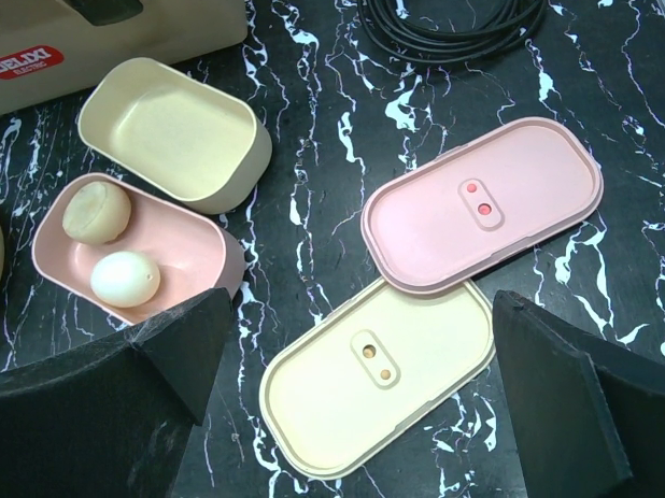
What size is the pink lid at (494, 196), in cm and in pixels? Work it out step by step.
Actual size ≈ 18.5 cm
Edges: (373, 257), (585, 151)
Apparent size = √((585 − 373)² + (257 − 151)²) = 237 px
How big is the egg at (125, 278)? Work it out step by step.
Actual size ≈ 4.6 cm
Edges: (125, 251), (125, 307)
Apparent size = 307 − 251 = 56 px
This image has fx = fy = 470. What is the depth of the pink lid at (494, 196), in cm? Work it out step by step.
Depth = focal length × actual size / apparent size = 470 × 18.5 / 237 = 36.7 cm
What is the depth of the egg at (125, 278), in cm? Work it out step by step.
Depth = focal length × actual size / apparent size = 470 × 4.6 / 56 = 38.6 cm
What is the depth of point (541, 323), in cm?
10.9
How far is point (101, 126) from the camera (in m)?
0.46
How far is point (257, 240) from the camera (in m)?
0.41
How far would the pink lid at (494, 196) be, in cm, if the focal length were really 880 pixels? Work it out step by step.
Depth = focal length × actual size / apparent size = 880 × 18.5 / 237 = 68.7 cm
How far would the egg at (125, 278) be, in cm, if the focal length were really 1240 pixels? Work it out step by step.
Depth = focal length × actual size / apparent size = 1240 × 4.6 / 56 = 101.9 cm
